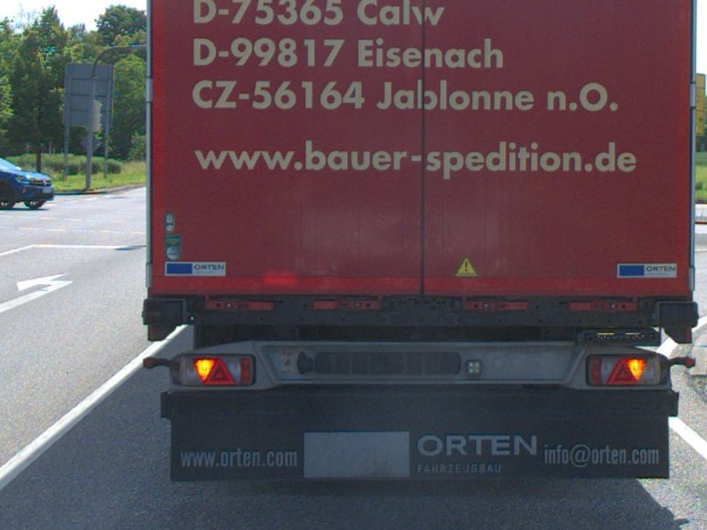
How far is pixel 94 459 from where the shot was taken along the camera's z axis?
7255 mm

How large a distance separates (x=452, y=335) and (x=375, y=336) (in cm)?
50

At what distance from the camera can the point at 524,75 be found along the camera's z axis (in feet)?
20.7

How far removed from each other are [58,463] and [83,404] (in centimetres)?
173

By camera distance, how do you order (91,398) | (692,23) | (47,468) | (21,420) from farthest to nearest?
(91,398) → (21,420) → (47,468) → (692,23)

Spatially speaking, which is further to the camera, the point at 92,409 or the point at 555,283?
the point at 92,409

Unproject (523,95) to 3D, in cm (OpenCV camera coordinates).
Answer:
(80, -76, 636)

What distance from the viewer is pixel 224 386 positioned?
6.50 m

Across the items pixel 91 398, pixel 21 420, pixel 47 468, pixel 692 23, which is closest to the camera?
pixel 692 23

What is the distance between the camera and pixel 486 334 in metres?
8.49

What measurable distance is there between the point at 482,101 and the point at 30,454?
3012 mm

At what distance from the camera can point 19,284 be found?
17095 mm

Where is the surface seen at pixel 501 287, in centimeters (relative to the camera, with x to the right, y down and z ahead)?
(68, 10, 631)

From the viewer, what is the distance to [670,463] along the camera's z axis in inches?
248

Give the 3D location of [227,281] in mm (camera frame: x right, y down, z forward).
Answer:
(-573, 67, 6315)

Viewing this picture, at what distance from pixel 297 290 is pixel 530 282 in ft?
3.51

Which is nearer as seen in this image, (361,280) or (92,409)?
(361,280)

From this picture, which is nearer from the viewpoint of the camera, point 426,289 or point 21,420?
point 426,289

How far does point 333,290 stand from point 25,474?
1815mm

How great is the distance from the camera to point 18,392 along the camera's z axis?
932cm

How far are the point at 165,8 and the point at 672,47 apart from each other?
233 centimetres

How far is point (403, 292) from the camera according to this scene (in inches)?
254

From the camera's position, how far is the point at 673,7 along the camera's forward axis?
6209 millimetres
